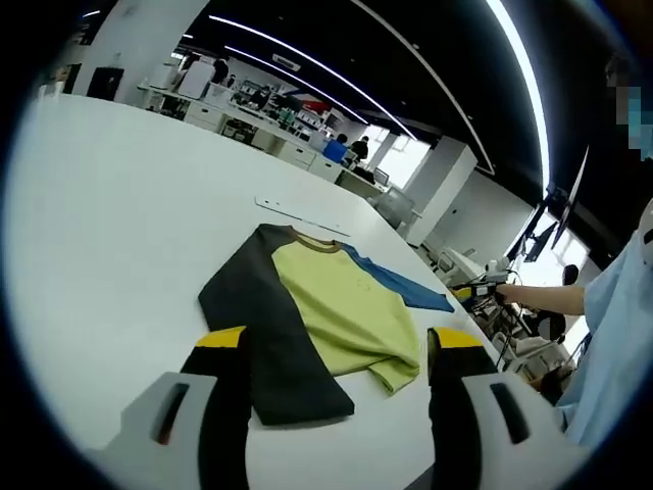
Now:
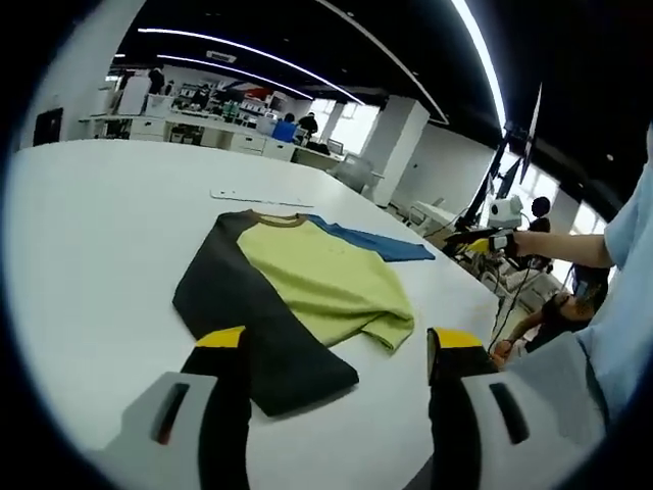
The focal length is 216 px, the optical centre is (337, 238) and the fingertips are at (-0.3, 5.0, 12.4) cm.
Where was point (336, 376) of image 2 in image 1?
[335, 403]
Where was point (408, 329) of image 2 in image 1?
[411, 376]
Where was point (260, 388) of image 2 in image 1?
[263, 398]
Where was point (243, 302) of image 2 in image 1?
[267, 316]
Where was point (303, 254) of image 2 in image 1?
[331, 282]
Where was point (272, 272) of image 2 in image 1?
[299, 293]
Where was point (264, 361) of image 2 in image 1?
[272, 375]
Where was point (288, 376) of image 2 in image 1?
[292, 393]
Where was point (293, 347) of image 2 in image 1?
[304, 370]
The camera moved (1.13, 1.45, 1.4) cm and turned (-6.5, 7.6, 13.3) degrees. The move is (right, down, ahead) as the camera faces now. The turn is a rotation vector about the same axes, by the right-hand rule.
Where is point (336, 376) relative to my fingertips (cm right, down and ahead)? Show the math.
Match in image 1: (335, 403)
Lens distortion: too large to triangulate
Estimated depth ≈ 17.6 cm
Right of the camera ≈ 0.0 cm
Down from the camera ≈ 13.1 cm
From the fingertips = (right, down, depth) - fingertips = (0.0, 13.1, 17.6) - (-0.3, 5.0, 12.4) = (0.3, 8.1, 5.2) cm
Would closing now pinch that exact spot? no
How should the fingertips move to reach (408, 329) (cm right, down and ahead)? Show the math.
Match in image 1: (411, 376)
Lens distortion: too large to triangulate
Estimated depth ≈ 28.2 cm
Right of the camera ≈ 10.4 cm
Down from the camera ≈ 13.1 cm
From the fingertips = (right, down, depth) - fingertips = (10.4, 13.1, 28.2) - (-0.3, 5.0, 12.4) = (10.7, 8.1, 15.8) cm
Would closing now pinch that exact spot? no
